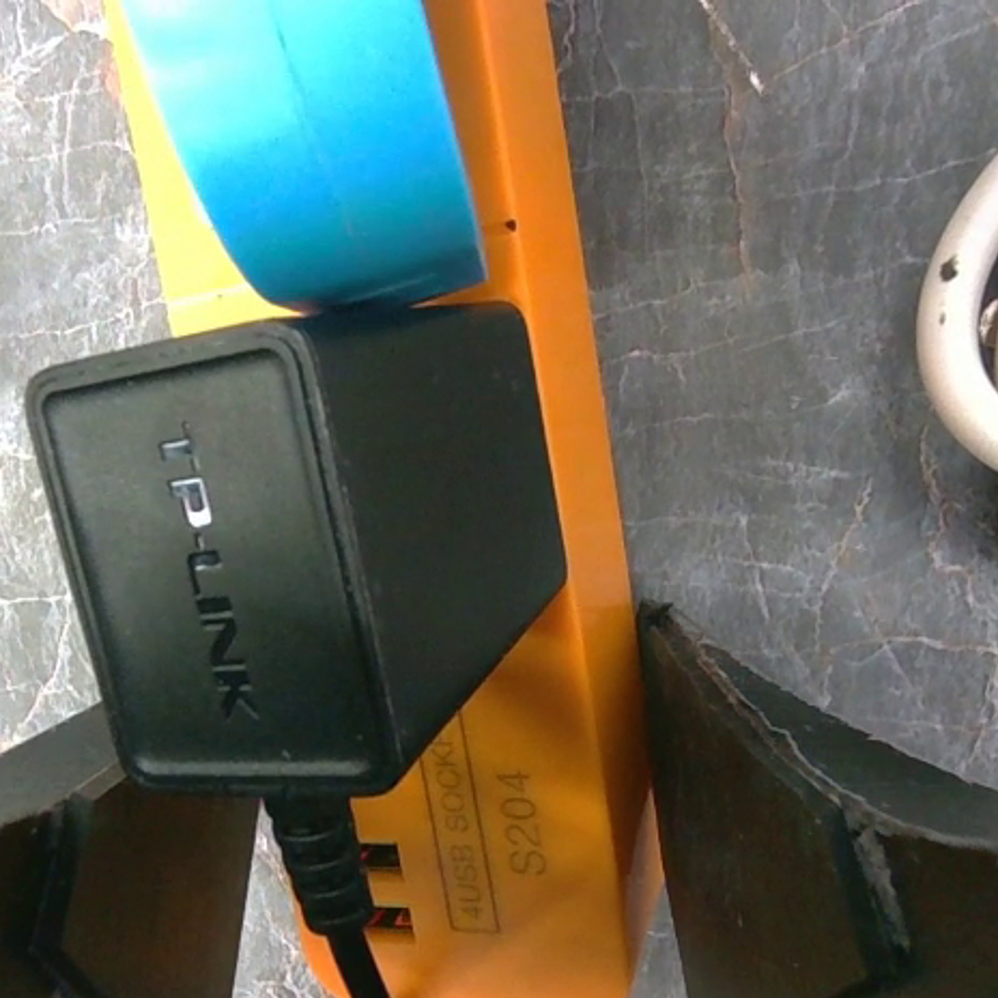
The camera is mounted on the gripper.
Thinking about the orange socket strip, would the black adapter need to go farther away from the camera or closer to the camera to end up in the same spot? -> farther
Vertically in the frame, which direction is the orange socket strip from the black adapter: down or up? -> down
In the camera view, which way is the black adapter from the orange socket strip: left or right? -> left
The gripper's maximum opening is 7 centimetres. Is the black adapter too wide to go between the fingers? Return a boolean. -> false
